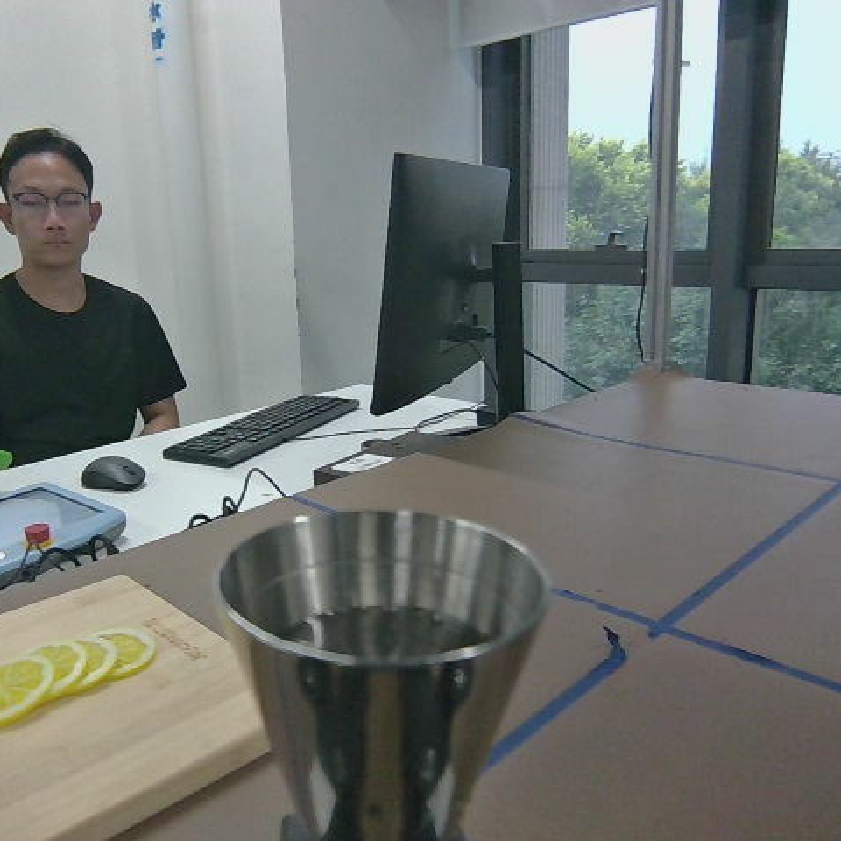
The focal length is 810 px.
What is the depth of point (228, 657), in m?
0.513
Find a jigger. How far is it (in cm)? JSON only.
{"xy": [382, 626], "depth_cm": 19.5}
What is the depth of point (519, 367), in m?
1.208
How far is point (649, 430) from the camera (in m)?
1.036
